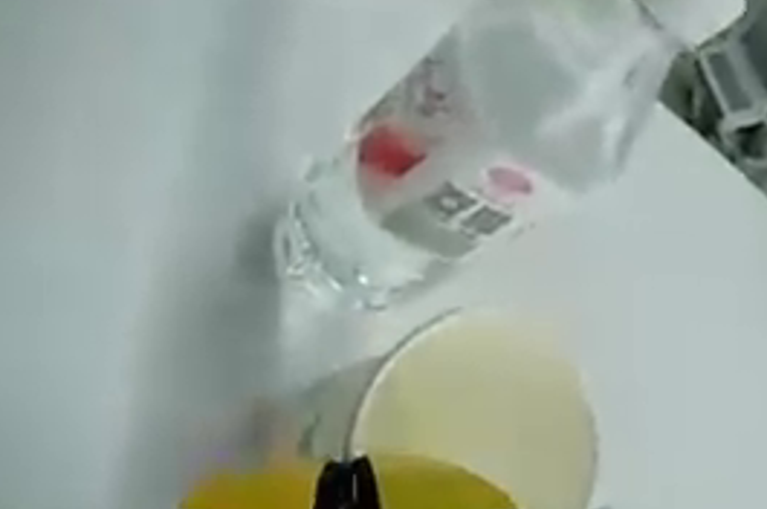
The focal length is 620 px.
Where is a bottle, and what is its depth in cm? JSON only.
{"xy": [528, 102], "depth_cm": 14.8}
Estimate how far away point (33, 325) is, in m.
0.170
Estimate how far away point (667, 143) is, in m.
0.556
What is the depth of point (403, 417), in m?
0.126
